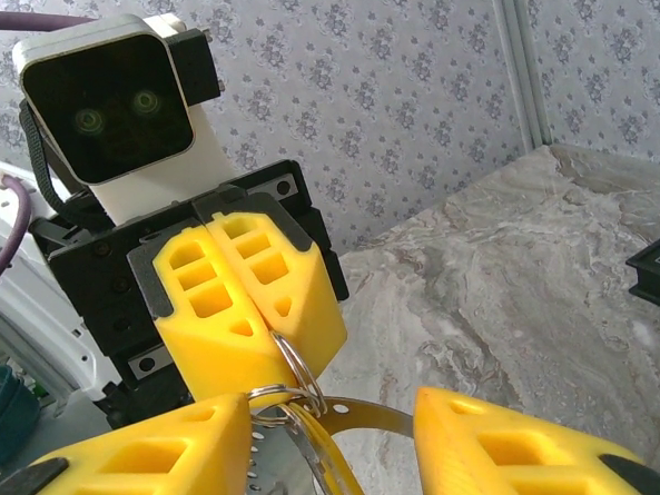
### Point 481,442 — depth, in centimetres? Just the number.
7

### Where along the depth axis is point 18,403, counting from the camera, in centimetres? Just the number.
71

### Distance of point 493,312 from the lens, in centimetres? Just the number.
53

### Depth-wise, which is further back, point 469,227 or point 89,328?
point 469,227

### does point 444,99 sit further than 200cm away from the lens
no

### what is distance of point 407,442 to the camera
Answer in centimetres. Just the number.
43

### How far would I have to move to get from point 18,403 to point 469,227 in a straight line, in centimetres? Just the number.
79

